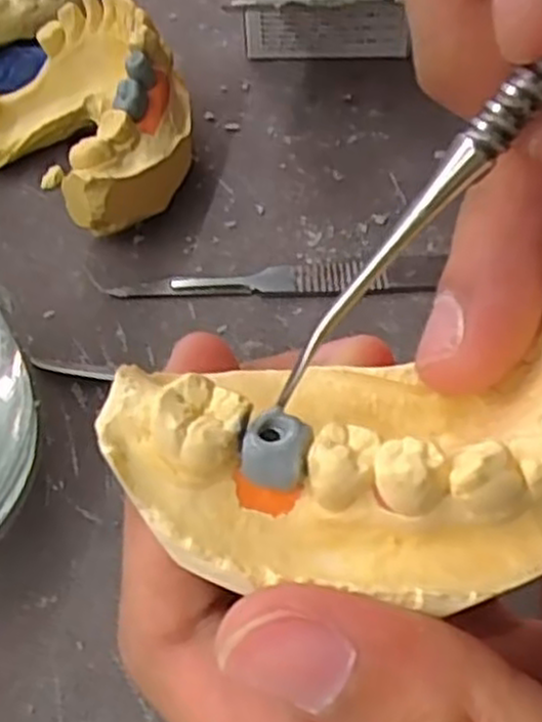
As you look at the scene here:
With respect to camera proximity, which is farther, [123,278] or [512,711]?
[123,278]

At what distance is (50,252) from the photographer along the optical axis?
0.715 ft

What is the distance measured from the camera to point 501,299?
0.090 metres

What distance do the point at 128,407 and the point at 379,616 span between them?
0.119 feet

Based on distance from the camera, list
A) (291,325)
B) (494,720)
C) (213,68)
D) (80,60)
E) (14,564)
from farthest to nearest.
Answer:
(213,68) → (80,60) → (291,325) → (14,564) → (494,720)

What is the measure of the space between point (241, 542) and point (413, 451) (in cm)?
2.4

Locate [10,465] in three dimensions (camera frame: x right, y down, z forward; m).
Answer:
(-0.056, 0.023, 0.168)

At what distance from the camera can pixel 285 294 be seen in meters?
0.204

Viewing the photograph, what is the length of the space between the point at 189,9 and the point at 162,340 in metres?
0.160

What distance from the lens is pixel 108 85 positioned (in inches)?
9.16

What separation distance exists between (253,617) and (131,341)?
0.407 feet

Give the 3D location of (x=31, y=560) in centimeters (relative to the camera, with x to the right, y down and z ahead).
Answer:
(-5.0, 4.2, 16.2)

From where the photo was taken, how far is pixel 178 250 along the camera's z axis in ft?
0.712

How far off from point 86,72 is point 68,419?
0.114 m

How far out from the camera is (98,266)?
0.700 feet

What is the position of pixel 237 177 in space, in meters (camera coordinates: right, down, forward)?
(-0.010, -0.054, 0.234)

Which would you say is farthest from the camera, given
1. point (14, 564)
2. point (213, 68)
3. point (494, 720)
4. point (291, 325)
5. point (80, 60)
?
point (213, 68)

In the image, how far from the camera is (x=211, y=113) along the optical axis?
253mm

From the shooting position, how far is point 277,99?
25.7 cm

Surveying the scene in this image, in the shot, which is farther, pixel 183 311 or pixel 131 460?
pixel 183 311

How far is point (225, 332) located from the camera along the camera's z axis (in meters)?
0.199

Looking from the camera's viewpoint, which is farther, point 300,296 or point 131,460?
point 300,296

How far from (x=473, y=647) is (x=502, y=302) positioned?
37 mm
